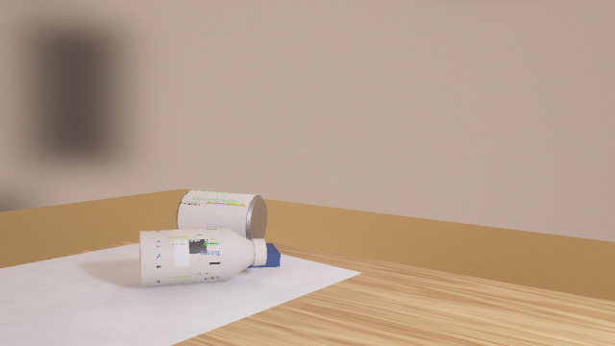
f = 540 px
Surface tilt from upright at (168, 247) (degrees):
35
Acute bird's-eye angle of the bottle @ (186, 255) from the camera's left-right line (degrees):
19
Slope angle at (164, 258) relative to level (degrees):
77
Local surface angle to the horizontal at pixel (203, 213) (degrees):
71
